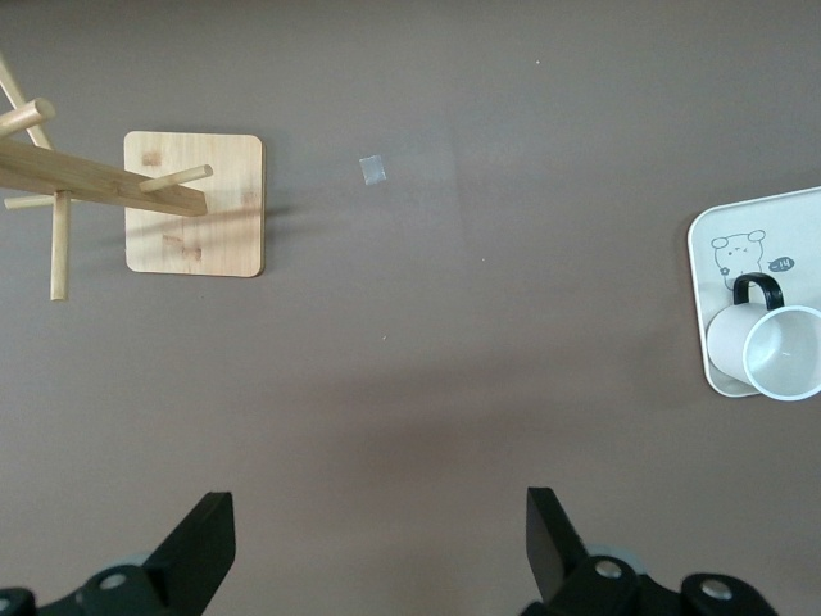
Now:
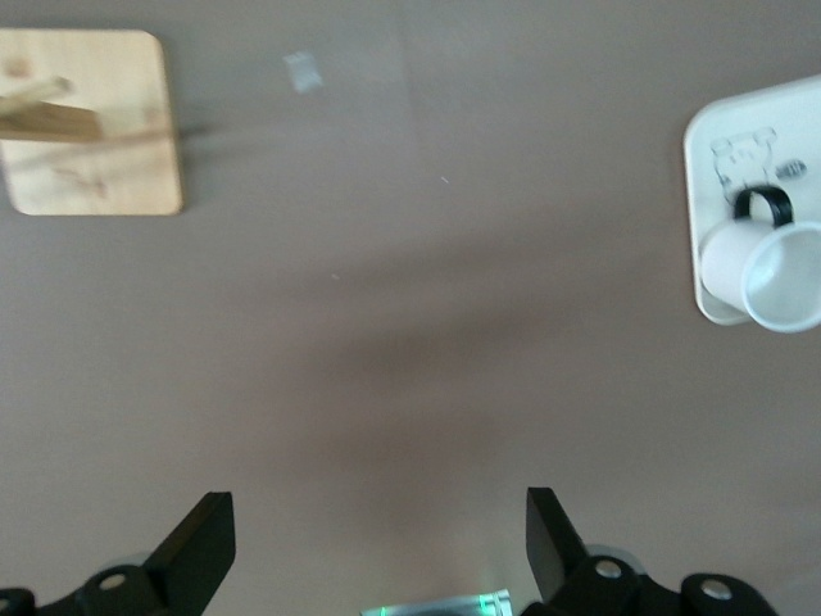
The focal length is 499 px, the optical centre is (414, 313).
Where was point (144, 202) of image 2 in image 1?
[231, 265]
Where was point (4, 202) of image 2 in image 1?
[120, 259]
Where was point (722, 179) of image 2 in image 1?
[723, 270]
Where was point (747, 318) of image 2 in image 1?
[754, 391]
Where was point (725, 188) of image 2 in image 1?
[725, 277]
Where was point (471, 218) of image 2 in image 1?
[505, 293]
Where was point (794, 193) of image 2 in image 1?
[786, 283]
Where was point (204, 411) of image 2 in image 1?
[255, 454]
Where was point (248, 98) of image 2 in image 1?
[326, 187]
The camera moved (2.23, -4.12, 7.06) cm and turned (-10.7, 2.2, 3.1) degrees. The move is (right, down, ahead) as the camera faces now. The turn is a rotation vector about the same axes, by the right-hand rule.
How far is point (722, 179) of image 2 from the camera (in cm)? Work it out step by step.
Same point in image 1: (723, 270)
Lens distortion: small
With the camera's turn undone = (723, 270) rotated by (10.7, -2.2, -3.1) degrees = (703, 159)
Shift in y = 159 - 179 = -20 px
Pixels from centre = 159 - 313 = -154 px
Depth = (focal length * move down - pixels from centre * move ahead) / shift = (499 * (-4.12) - (-154) * 7.06) / (-20) = (-2055.88 - (-1087.24)) / (-20) = -968.64 / (-20) = 48.4 cm
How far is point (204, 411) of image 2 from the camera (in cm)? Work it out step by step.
Same point in image 1: (255, 454)
Lens distortion: small
With the camera's turn undone = (255, 454) rotated by (10.7, -2.2, -3.1) degrees = (245, 367)
Shift in y = 367 - 411 = -44 px
Pixels from centre = 367 - 313 = 54 px
Depth = (focal length * move down - pixels from centre * move ahead) / shift = (499 * (-4.12) - 54 * 7.06) / (-44) = (-2055.88 - 381.24) / (-44) = -2437.12 / (-44) = 55.4 cm
